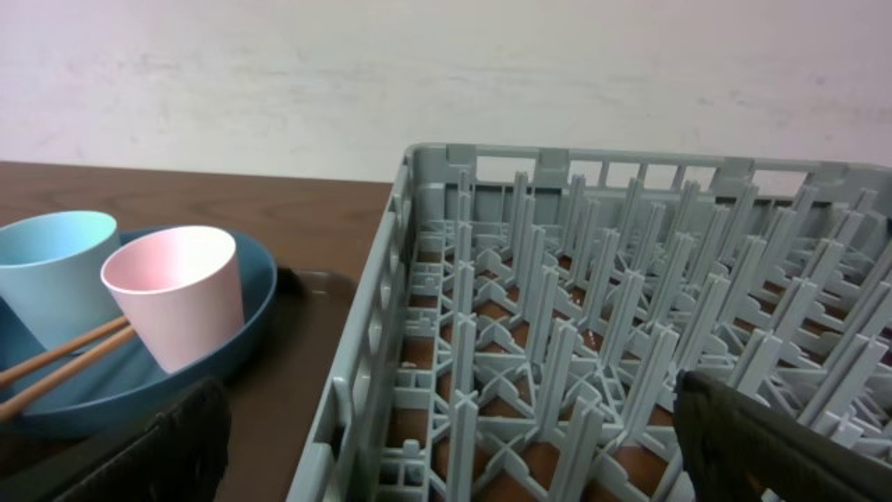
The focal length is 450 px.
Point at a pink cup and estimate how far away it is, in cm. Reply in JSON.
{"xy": [200, 285], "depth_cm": 26.1}
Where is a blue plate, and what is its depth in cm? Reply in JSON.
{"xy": [116, 398], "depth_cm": 23.7}
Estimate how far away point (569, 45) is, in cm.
50.9
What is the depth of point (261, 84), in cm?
55.9
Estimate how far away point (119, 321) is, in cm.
30.9
